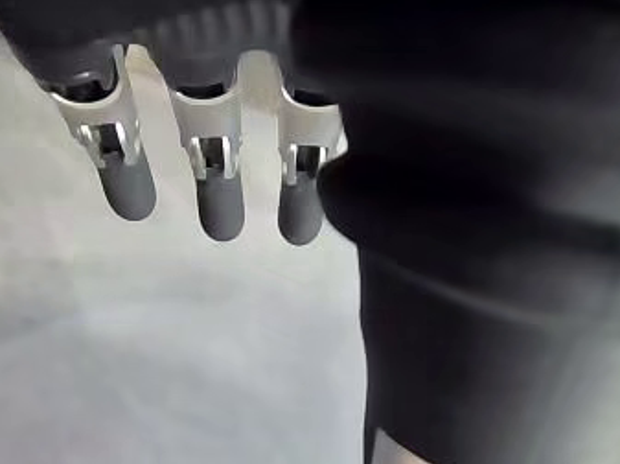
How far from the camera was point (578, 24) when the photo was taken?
42 millimetres

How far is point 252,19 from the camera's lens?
0.240 ft

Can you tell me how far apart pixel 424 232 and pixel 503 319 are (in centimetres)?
1.1

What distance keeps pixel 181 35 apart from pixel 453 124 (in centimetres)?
4.6

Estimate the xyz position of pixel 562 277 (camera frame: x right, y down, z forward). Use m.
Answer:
(0.022, 0.004, 0.048)

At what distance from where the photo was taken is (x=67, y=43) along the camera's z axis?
0.082 m

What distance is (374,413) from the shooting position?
7.0cm

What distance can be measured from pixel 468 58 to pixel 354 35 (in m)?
0.012

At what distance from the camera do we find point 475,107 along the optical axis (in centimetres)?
4.6

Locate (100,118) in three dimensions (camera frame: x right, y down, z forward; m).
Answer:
(-0.045, -0.024, 0.127)

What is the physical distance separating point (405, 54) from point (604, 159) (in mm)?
18

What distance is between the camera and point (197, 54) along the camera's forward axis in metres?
0.086

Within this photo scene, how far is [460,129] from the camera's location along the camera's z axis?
48mm

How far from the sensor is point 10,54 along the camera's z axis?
0.197 metres

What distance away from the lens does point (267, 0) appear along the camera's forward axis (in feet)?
0.218

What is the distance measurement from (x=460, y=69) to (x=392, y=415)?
1.56 inches

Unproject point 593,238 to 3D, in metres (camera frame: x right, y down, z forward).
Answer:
(0.024, 0.001, 0.047)

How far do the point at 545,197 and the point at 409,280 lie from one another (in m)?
0.015
